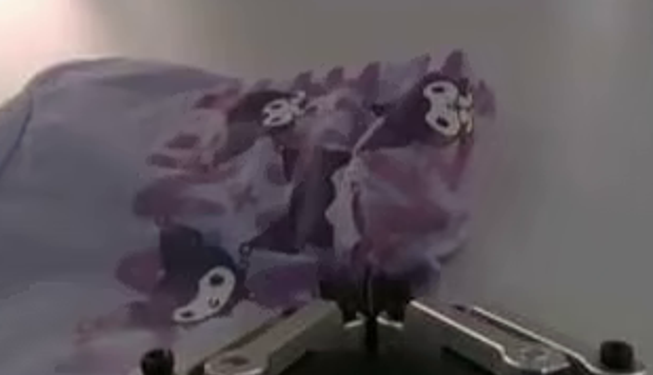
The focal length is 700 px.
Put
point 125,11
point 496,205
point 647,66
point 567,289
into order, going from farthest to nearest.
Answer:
point 125,11
point 647,66
point 496,205
point 567,289

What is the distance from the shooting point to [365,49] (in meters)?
0.388

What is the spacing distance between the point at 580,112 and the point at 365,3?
180 millimetres

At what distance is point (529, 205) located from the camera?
0.265 m

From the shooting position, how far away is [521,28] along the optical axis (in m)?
0.363

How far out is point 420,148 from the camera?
25.8 cm

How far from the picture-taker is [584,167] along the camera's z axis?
0.894ft

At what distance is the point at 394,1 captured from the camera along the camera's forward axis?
425 millimetres

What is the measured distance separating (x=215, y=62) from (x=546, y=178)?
22.6cm

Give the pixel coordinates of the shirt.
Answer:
[173, 237]

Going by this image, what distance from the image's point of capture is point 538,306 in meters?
0.229

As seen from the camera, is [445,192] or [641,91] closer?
[445,192]

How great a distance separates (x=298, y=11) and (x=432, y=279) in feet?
0.840

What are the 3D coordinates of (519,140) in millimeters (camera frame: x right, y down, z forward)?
(82, -20, 295)

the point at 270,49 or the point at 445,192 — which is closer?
the point at 445,192

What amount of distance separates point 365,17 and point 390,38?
0.119ft

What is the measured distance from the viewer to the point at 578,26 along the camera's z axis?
0.351 meters

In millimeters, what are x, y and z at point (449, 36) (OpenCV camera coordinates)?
(67, -82, 374)
